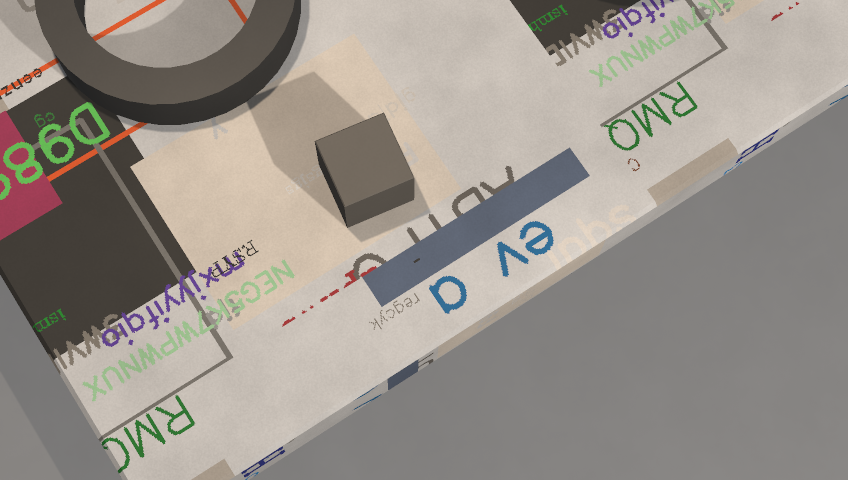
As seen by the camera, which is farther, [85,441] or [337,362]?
[85,441]

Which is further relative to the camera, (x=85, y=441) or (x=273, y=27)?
(x=85, y=441)

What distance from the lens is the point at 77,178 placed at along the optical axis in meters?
0.627

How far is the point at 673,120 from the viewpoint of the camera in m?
0.636

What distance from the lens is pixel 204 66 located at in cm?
61.5

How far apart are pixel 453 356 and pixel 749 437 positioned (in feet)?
0.976

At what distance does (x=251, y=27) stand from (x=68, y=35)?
74 millimetres

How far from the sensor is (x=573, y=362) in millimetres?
1502

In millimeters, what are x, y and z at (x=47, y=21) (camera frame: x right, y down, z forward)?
(-153, -89, 620)

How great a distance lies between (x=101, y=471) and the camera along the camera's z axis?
1468mm

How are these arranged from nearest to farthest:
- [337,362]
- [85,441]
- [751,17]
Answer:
[337,362]
[751,17]
[85,441]

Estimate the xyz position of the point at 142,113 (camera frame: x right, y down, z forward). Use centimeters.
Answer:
(-11.5, -5.2, 62.3)

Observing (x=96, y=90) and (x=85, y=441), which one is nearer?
(x=96, y=90)

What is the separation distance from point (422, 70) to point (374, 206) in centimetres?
6.8

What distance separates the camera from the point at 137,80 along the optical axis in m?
0.613

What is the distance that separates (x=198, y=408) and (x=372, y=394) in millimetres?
70

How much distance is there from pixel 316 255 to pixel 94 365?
98mm

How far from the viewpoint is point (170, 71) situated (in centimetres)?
61.4

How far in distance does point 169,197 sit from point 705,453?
959mm

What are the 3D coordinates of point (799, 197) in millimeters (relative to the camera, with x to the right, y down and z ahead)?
(381, -43, 1550)

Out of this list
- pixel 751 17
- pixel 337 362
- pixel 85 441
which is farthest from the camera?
pixel 85 441

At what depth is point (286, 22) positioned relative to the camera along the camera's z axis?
0.621 m

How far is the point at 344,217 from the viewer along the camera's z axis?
2.013ft
